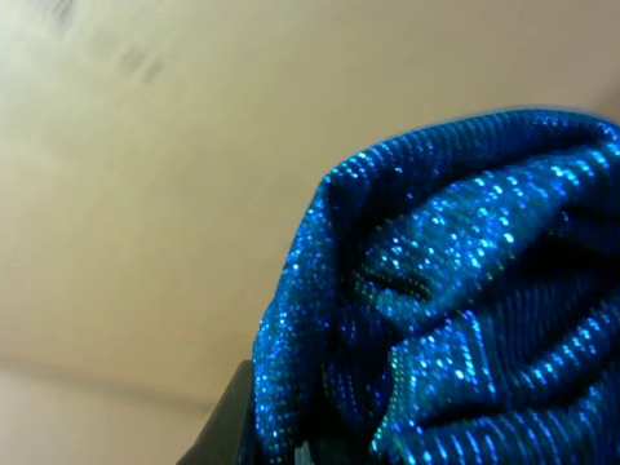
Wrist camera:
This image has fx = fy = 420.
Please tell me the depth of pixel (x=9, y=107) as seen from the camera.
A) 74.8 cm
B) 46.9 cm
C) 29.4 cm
B
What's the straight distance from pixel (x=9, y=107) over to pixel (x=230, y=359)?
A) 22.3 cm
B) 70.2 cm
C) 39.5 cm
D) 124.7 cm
B
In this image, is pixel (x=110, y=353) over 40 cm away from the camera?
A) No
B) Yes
B
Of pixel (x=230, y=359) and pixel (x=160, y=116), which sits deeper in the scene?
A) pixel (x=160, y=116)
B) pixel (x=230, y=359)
B
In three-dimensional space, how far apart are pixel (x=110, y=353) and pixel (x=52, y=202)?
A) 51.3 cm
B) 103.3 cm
A
